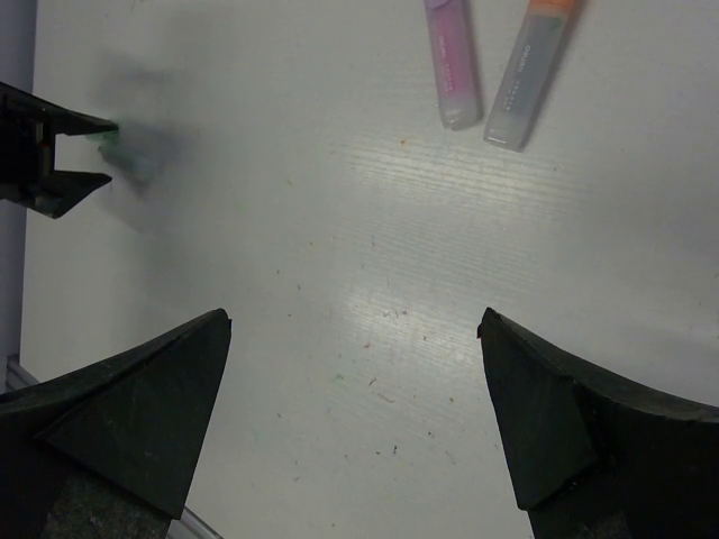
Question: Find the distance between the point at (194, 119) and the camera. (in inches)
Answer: ~16.8 inches

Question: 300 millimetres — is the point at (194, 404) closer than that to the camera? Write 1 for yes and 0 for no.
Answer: 1

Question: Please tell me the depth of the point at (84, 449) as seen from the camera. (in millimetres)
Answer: ~76 millimetres

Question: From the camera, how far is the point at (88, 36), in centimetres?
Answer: ~52.0 centimetres

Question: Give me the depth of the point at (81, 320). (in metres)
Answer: ~0.566 metres

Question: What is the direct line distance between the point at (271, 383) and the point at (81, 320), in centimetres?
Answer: ~33.8 centimetres

